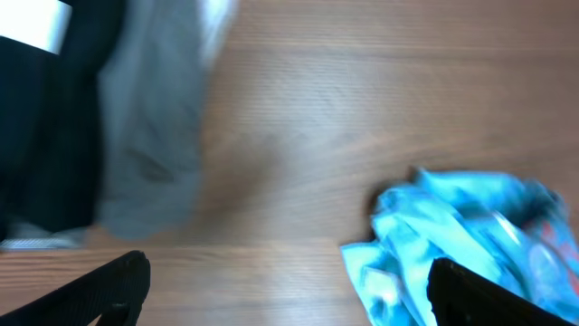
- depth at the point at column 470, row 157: 34.4 cm
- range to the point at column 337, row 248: 34.1 cm
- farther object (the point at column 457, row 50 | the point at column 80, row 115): The point at column 457, row 50
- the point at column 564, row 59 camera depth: 34.1 cm
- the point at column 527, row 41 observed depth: 33.3 cm
